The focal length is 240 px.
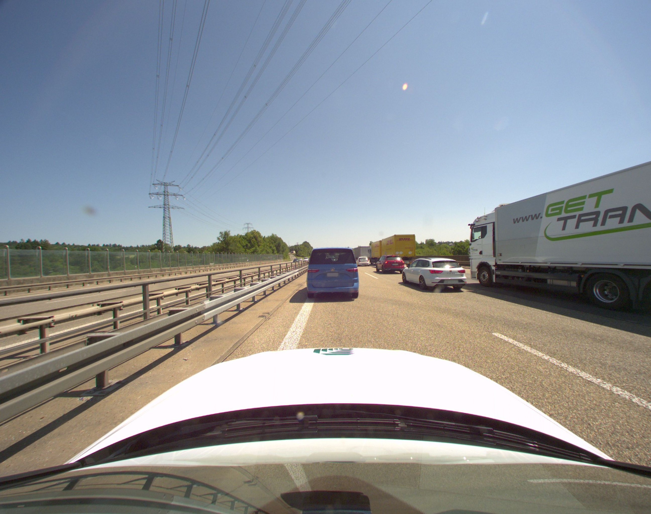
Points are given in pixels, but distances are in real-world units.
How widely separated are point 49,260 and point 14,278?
2.80 metres

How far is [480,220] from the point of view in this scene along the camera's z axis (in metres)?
12.2

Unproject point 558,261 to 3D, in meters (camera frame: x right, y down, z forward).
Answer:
(7.45, 0.18, 7.94)

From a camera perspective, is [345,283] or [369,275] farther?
[369,275]

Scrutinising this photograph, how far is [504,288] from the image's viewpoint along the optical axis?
10630 mm

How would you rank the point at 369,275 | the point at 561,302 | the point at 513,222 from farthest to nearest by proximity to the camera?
the point at 369,275 > the point at 513,222 > the point at 561,302

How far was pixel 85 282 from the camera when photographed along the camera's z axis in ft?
73.9

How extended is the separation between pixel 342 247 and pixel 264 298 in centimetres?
331

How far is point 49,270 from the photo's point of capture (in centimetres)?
2092

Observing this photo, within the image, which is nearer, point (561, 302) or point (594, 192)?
point (594, 192)

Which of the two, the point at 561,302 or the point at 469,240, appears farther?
the point at 469,240

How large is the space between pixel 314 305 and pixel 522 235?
840 centimetres

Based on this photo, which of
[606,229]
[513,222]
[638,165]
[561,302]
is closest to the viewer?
[638,165]

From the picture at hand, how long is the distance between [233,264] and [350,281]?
56.8m

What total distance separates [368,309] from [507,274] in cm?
720

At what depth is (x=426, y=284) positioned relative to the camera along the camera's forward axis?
10640 mm

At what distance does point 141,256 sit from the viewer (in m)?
31.0

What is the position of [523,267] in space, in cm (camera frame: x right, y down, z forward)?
(807, 51, 1015)

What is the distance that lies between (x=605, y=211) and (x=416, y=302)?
5537 mm

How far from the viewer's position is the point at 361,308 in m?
7.07

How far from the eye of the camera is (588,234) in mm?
7048

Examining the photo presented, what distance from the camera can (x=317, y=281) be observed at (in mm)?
8491

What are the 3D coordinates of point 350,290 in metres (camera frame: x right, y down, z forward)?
(0.70, 1.19, 8.44)
